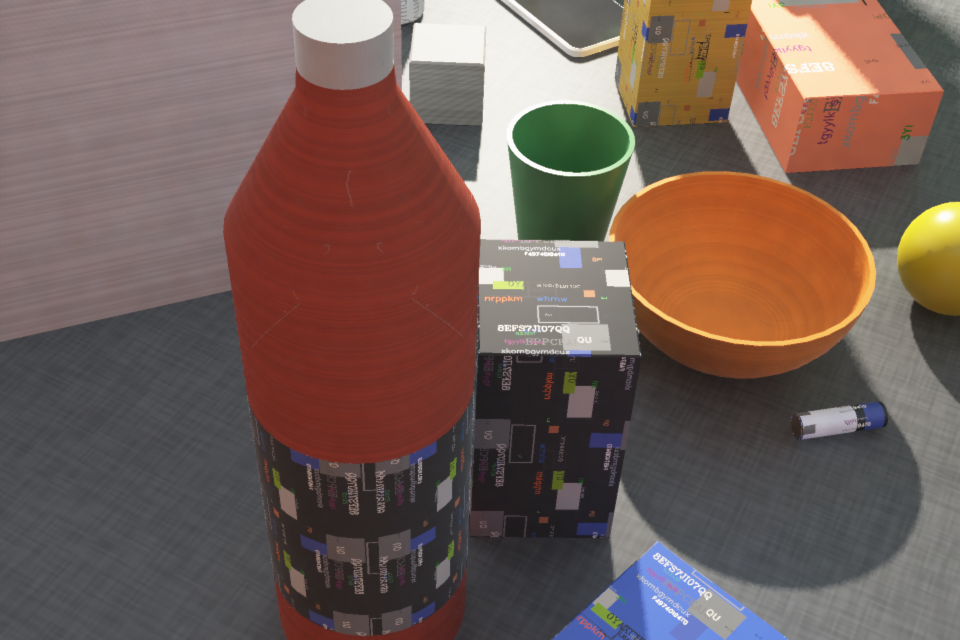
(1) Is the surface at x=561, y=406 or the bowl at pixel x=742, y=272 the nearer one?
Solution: The surface at x=561, y=406
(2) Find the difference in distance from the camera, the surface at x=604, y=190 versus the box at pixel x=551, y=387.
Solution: About 6.8 inches
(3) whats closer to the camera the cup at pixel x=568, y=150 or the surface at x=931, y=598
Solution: The surface at x=931, y=598
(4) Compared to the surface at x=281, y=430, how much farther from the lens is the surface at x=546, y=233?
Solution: About 11.4 inches
